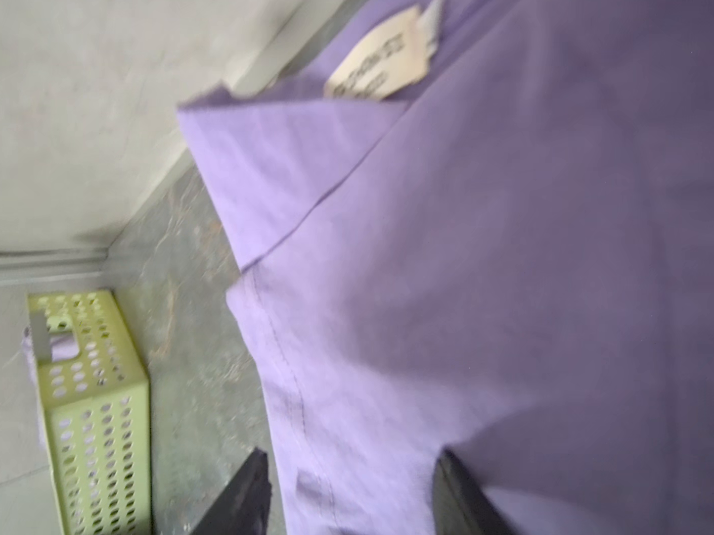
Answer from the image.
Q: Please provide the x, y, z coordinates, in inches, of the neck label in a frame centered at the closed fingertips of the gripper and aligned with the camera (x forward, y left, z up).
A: (0.0, -0.4, 4.2)
